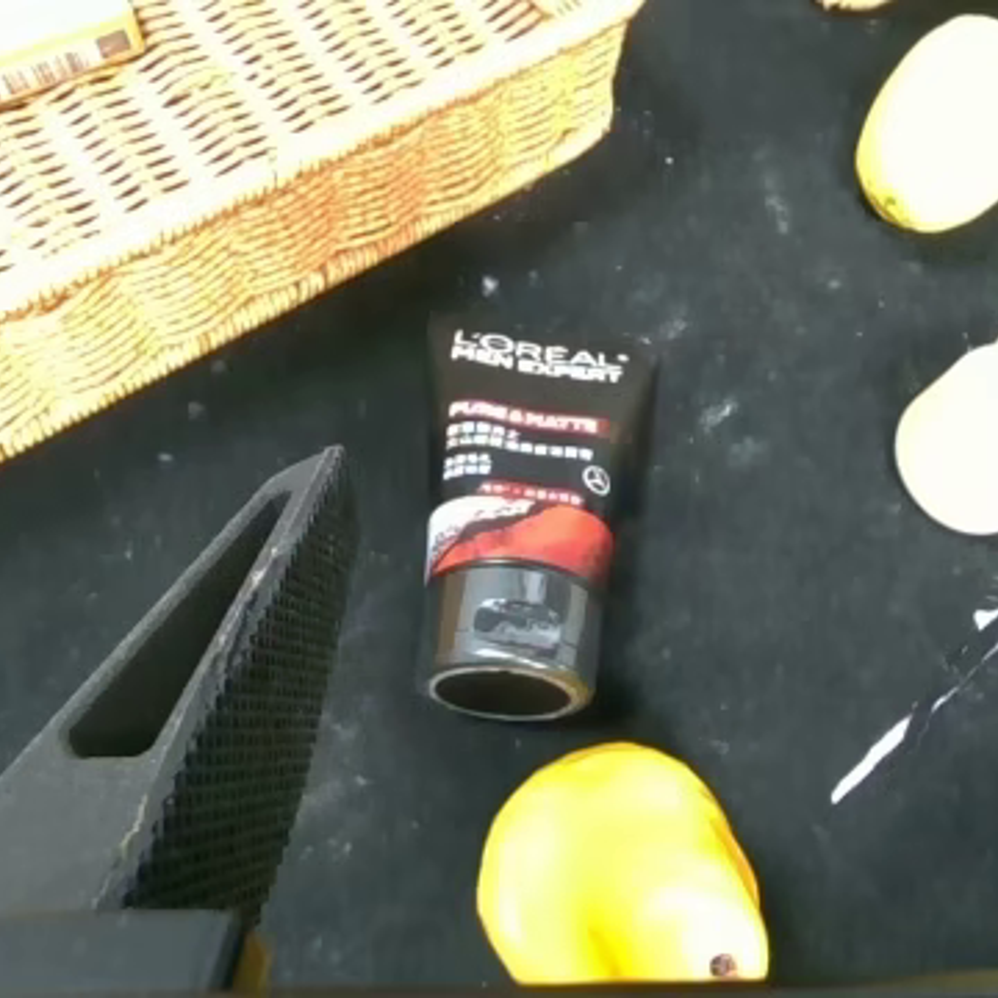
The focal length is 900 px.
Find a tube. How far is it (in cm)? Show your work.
Position in the image: (541, 403)
Opposite edges: (430, 518), (614, 539)
Apparent size = sqrt((614 - 430)^2 + (539 - 518)^2) = 185 px
Real size: about 5.2 cm
Distance = focal length * real size / apparent size = 900 * 5.2 / 185 = 25.3 cm
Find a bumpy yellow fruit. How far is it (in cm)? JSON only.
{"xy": [960, 126], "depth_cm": 30.6}
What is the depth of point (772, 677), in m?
0.28
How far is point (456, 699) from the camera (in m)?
0.24
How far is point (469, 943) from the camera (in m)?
0.24
